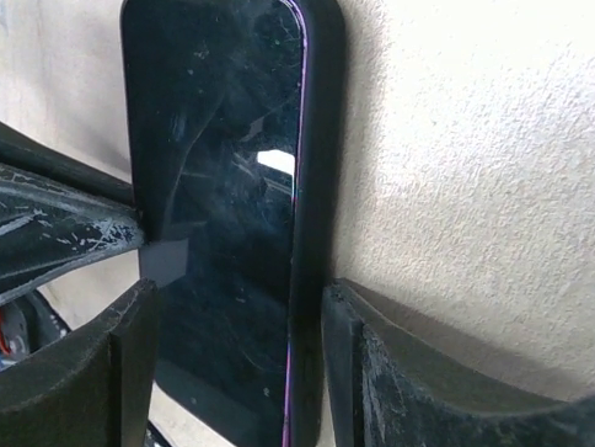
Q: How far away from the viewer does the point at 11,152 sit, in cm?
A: 16.6 cm
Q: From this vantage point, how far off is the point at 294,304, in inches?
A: 5.7 in
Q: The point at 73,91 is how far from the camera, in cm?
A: 23.1 cm
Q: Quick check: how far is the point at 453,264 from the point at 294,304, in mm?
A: 43 mm
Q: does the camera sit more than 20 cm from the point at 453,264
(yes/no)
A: No
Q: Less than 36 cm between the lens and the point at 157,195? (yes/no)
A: Yes
